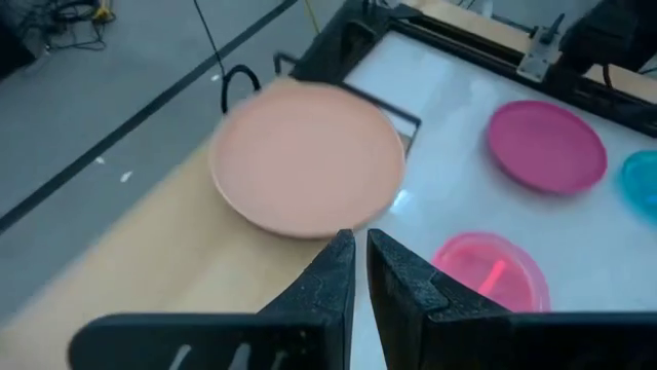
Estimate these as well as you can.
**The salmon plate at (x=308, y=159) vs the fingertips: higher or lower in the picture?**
higher

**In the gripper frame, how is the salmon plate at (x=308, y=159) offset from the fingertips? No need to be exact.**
left 4 cm, down 4 cm, forward 27 cm

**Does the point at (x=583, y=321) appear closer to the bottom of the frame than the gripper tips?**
yes

